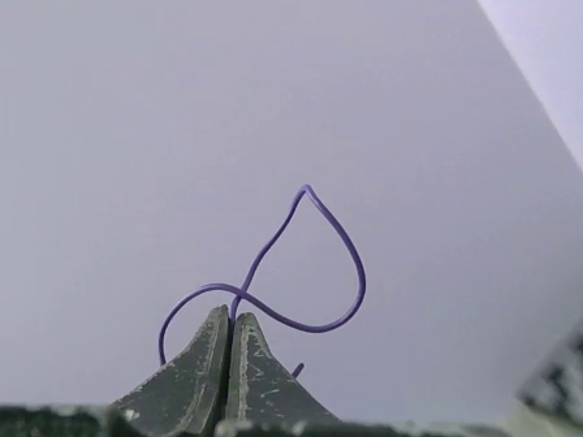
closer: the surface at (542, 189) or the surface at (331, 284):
the surface at (331, 284)
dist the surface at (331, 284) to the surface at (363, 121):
0.25 m
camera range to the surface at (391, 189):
0.80 m
